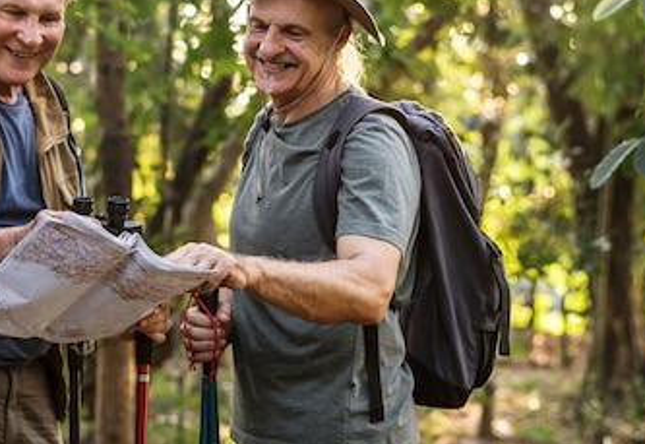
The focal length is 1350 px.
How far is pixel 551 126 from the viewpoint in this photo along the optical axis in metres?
10.2

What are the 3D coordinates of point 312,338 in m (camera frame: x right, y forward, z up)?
(-0.02, 2.81, -0.24)

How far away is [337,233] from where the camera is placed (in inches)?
105

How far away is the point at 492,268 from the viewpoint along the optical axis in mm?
2979

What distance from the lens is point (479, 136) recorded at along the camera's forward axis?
8.00 metres

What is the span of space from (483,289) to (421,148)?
341mm

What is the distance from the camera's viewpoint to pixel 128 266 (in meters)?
2.56

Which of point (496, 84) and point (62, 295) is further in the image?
point (496, 84)

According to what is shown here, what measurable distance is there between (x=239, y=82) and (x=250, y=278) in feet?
8.93

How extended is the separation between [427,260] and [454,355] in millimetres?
210

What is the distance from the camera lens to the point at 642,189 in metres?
11.5

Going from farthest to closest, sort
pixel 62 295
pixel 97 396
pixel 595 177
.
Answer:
pixel 97 396, pixel 595 177, pixel 62 295

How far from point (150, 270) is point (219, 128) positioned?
3.63 m

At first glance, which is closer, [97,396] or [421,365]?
[421,365]

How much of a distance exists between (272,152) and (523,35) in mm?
6751

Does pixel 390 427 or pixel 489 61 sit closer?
pixel 390 427

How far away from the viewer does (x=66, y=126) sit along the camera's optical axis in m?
3.48

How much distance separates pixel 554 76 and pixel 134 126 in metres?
3.96

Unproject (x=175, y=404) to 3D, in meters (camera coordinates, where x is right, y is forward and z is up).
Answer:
(-0.83, 7.61, -1.02)

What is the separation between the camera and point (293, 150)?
2.86 metres

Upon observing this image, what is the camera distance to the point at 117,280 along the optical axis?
102 inches

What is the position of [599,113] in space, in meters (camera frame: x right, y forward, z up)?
(1.87, 9.30, 0.74)

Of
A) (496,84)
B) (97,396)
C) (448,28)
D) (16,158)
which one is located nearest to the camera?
(16,158)
